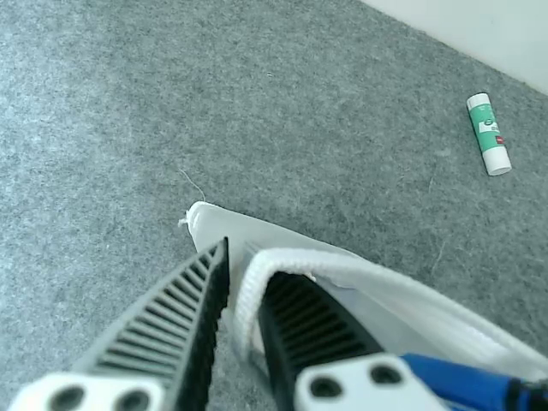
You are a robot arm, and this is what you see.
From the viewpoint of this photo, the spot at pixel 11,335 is 0.277 meters away.
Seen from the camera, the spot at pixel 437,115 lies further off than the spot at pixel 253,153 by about 0.058 meters.
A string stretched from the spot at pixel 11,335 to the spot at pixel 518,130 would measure 0.520 meters.
